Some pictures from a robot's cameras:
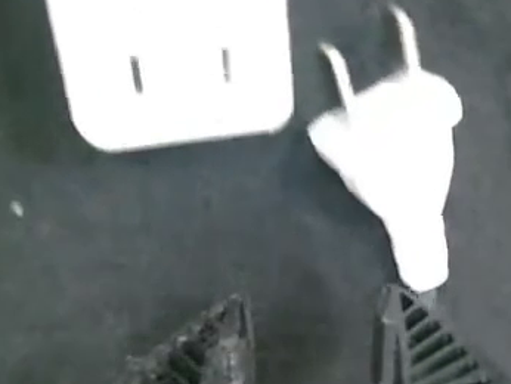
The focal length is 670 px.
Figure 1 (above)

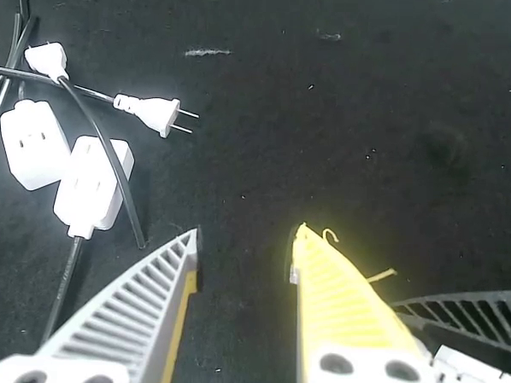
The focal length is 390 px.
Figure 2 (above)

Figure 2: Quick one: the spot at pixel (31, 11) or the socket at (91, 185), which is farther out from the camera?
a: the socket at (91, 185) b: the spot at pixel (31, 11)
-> b: the spot at pixel (31, 11)
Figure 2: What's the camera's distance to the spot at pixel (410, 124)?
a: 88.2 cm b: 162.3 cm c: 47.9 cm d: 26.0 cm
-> d: 26.0 cm
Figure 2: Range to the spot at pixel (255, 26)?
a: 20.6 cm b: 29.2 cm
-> b: 29.2 cm
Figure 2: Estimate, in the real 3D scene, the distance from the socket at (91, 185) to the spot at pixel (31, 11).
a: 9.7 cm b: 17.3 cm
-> b: 17.3 cm
